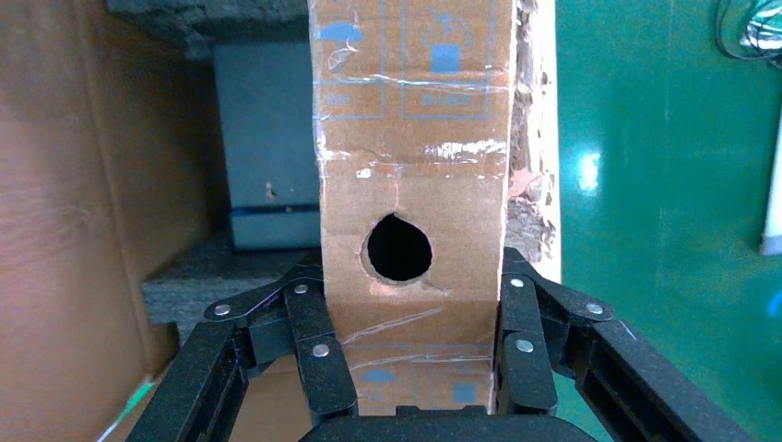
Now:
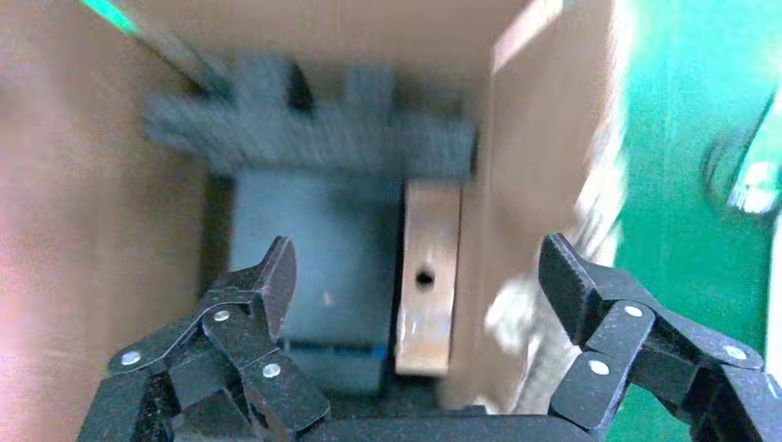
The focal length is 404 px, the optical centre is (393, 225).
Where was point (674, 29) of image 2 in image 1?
out of view
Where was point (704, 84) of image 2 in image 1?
out of view
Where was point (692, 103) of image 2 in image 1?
out of view
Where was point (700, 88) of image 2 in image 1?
out of view
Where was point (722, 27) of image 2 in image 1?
out of view
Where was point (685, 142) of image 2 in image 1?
out of view
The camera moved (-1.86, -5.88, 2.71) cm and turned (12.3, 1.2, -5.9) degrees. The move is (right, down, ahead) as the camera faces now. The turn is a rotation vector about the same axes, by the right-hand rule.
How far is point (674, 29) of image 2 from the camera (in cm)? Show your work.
Match in image 1: out of view, so can't triangulate
Estimated depth ≈ 37.2 cm
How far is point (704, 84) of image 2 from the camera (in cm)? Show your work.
Match in image 1: out of view, so can't triangulate
Estimated depth ≈ 37.6 cm
